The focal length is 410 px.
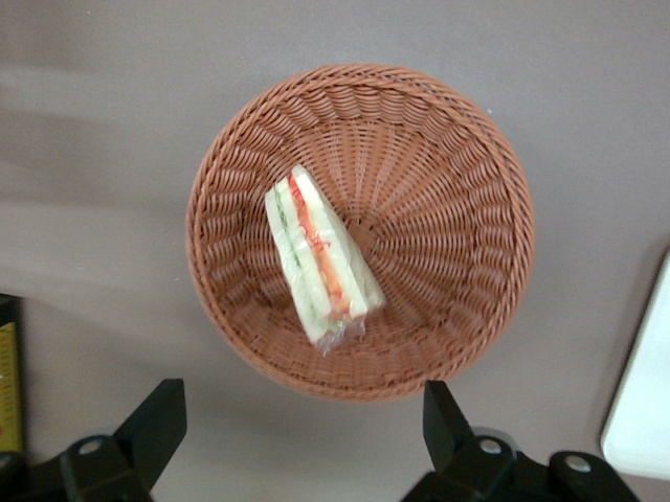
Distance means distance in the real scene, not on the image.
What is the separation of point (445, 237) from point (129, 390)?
0.388 meters

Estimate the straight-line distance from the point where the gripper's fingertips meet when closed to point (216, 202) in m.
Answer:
0.233

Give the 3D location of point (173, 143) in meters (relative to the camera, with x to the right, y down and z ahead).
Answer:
(-0.156, -0.107, 0.384)

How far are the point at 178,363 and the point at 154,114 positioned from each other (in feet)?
0.855

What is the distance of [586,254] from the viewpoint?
0.386m

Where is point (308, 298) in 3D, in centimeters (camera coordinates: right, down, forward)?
(-2.1, 3.1, 29.4)

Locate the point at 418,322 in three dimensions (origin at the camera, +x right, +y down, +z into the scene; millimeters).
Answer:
(79, 65, 400)

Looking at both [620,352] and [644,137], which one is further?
[620,352]

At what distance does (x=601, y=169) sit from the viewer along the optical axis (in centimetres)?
36.6

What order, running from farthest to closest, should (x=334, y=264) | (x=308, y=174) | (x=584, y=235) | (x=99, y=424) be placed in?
(x=99, y=424) → (x=584, y=235) → (x=308, y=174) → (x=334, y=264)

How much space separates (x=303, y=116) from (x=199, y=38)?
0.121m

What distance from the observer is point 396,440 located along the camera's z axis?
45.5 centimetres

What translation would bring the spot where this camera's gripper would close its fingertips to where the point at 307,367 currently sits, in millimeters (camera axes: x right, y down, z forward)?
(-18, 55, 229)

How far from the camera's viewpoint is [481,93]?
0.355 metres

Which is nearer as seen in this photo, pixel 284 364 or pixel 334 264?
pixel 334 264

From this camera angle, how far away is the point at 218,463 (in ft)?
1.572

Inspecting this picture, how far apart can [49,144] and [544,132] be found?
1.529 feet

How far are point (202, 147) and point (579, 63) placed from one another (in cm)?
34.2

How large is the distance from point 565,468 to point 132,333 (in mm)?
445

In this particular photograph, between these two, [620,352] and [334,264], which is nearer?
[334,264]

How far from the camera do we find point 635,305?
396mm

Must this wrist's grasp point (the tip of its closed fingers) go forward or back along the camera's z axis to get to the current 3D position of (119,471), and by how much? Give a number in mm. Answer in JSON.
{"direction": "back", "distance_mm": 70}

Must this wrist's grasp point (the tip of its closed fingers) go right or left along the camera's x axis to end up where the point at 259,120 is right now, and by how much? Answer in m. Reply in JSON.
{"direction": "left", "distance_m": 0.051}

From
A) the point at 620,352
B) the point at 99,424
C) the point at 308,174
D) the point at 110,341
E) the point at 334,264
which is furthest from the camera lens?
the point at 99,424

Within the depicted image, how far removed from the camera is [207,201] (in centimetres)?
34.4

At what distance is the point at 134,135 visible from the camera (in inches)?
15.13

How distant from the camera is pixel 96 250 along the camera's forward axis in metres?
0.418
